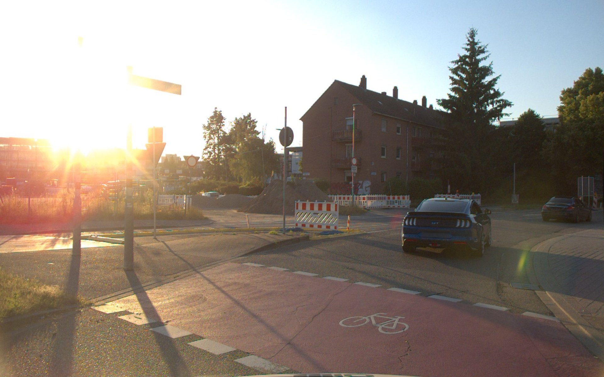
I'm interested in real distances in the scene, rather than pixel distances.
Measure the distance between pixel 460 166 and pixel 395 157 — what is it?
281 inches

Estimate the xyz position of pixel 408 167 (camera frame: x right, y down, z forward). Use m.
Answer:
(12.07, -2.00, 60.43)

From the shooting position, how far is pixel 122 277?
8650mm

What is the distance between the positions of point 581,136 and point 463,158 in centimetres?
1653

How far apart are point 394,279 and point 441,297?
148 centimetres

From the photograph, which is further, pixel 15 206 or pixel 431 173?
pixel 431 173

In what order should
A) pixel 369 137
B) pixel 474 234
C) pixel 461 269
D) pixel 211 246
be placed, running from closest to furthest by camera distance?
1. pixel 461 269
2. pixel 474 234
3. pixel 211 246
4. pixel 369 137

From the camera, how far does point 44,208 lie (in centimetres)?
2148

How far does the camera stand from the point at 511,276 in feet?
31.9

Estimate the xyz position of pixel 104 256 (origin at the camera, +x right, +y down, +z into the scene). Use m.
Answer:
(-4.47, 1.49, 11.22)

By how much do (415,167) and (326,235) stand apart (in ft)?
153

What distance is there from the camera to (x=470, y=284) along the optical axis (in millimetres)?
8843

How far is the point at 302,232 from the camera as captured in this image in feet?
53.1

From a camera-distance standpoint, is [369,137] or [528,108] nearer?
[369,137]

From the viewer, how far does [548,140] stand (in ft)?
247

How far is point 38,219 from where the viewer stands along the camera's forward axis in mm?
19876

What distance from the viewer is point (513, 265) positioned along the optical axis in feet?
35.8

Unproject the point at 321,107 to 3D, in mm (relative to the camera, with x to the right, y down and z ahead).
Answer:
(1721, -8445, 57960)

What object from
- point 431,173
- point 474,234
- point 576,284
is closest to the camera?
point 576,284

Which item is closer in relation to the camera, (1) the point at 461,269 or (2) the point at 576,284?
(2) the point at 576,284

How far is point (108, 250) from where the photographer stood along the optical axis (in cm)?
1220

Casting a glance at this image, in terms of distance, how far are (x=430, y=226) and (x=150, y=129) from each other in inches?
357

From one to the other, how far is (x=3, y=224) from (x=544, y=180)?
232ft
